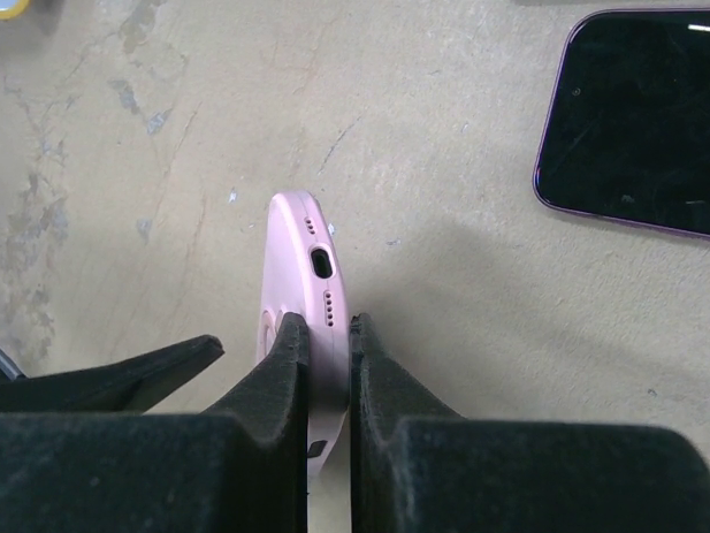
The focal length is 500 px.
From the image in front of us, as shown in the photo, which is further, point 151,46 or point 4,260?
point 4,260

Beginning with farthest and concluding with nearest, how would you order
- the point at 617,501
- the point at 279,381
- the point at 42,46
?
the point at 42,46 > the point at 279,381 > the point at 617,501

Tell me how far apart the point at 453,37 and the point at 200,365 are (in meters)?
0.17

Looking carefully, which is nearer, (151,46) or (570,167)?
(570,167)

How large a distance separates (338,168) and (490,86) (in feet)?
0.26

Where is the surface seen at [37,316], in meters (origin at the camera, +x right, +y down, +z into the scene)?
(-0.269, 0.042, 0.411)

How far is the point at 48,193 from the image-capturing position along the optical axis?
393mm

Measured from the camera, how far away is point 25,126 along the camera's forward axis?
1.346 ft

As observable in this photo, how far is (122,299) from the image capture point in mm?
346

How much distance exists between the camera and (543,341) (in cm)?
20.0

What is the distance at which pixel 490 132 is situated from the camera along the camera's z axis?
0.21 metres

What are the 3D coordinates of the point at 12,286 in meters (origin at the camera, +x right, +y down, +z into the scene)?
(-0.307, 0.017, 0.432)

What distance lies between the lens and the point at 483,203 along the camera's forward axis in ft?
0.69

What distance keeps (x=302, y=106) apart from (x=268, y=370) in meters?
0.19

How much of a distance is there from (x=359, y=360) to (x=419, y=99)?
15.5 centimetres

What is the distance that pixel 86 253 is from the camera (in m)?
0.37

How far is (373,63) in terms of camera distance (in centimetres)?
23.6

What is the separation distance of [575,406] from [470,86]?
0.14 metres

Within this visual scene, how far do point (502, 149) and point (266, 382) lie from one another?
154 millimetres

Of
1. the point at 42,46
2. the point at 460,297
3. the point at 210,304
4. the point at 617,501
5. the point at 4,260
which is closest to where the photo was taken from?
the point at 617,501

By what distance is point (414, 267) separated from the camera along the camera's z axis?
228 millimetres

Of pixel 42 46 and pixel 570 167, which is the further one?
pixel 42 46

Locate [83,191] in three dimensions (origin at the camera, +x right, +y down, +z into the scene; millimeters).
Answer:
(-204, -56, 368)
